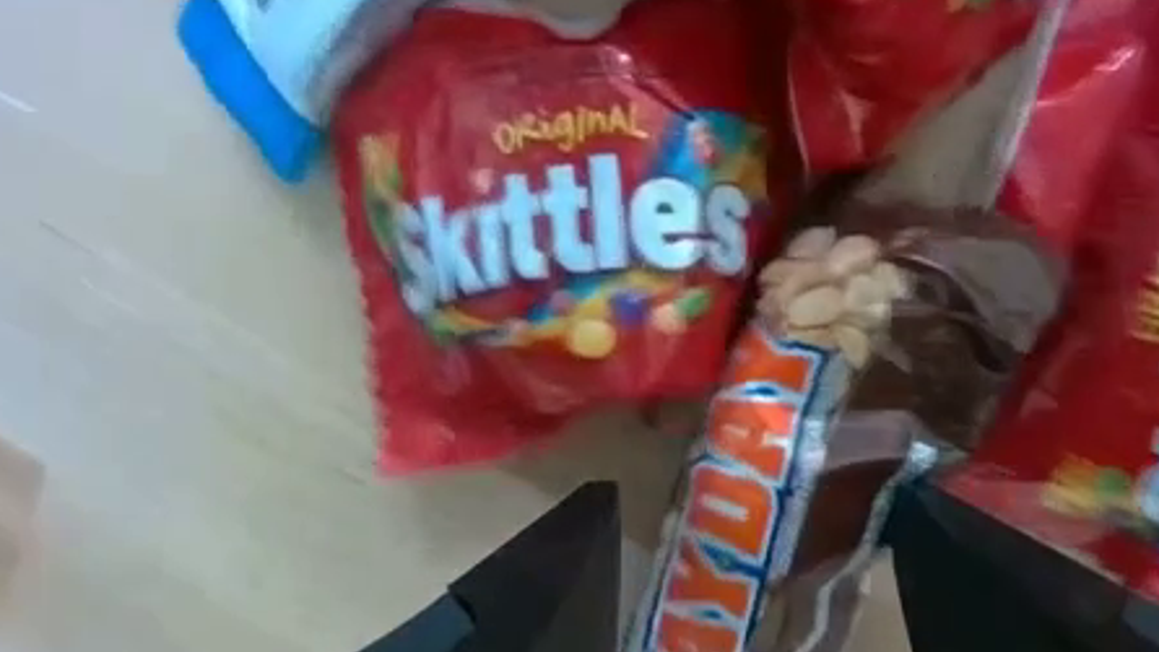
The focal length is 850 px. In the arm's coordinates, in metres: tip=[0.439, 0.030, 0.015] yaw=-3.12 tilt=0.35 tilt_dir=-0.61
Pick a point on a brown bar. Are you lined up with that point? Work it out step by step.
Brown bar: at (770, 533)
Going straight down, the gripper lands at: (782, 529)
Gap right in the image ≈ -0.001 m
Gap up in the image ≈ 0.001 m
Image right, in the arm's axes = (cos(yaw), sin(yaw)) = (cos(-3.12), sin(-3.12)) = (-1.000, -0.022)
Image up, in the arm's axes = (-sin(yaw), cos(yaw)) = (0.022, -1.000)
Move = gap right × image right + gap up × image up = -0.001 × (-1.000, -0.022) + 0.001 × (0.022, -1.000) = (0.001, -0.001) m
Goal = tip + move = (0.439, 0.030) + (0.001, -0.001) = (0.440, 0.029) m
Length of the move = √(0.001² + (-0.001)²) = 0.001 m
Lined up (within 0.02 m)? 0.001 < 0.02, so yes
